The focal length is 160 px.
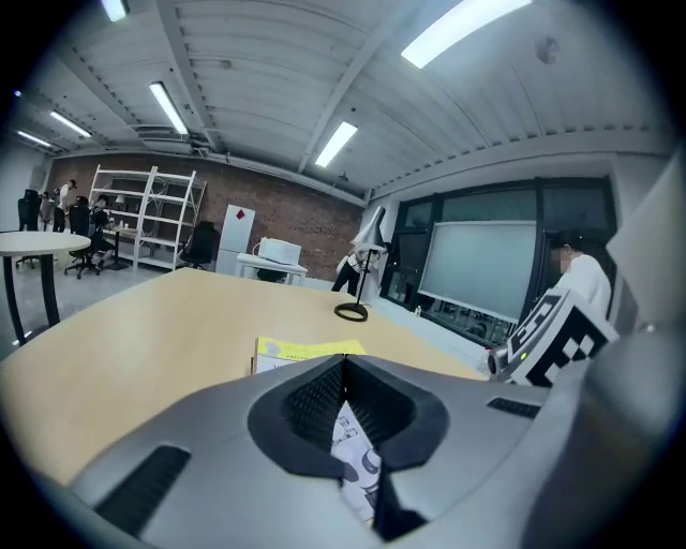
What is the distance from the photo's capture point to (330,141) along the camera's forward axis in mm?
1805

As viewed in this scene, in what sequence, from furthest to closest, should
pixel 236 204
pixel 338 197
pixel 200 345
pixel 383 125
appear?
1. pixel 338 197
2. pixel 236 204
3. pixel 383 125
4. pixel 200 345

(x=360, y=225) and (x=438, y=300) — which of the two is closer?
(x=438, y=300)

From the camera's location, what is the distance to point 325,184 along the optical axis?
330.6cm

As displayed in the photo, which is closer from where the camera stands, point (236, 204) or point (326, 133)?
point (326, 133)

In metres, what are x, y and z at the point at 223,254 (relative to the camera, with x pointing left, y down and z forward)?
(2.161, -0.376, 2.592)

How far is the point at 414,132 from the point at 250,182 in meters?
3.287

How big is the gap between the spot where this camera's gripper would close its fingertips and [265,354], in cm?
16.4

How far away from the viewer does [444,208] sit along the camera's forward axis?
2466 mm

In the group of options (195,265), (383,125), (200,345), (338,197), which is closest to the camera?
(200,345)

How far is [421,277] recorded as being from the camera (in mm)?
2593

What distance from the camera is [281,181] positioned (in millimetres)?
3280

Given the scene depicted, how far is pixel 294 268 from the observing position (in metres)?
1.837

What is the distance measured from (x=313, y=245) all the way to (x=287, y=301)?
10.887 ft

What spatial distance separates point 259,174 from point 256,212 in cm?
89.6

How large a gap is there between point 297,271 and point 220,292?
134.4 centimetres

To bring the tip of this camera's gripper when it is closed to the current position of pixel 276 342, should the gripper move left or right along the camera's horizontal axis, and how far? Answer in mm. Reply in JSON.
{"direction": "left", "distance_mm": 114}

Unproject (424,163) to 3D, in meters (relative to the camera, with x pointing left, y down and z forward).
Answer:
(-1.370, -1.828, 2.172)

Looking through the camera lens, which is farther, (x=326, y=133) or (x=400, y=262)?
(x=400, y=262)

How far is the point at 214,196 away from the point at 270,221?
1.381 m

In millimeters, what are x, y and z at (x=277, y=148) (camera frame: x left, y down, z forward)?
(1250, -2478, 2574)

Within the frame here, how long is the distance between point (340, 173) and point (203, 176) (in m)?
3.074

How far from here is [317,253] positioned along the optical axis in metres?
3.886

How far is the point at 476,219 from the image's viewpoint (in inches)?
76.67

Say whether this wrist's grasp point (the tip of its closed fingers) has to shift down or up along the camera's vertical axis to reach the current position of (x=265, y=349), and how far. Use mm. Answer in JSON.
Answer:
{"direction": "down", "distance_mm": 58}

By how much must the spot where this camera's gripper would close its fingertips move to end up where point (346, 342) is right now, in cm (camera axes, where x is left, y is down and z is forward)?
(-0.3, 7.7, 18.9)

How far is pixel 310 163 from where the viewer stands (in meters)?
3.002
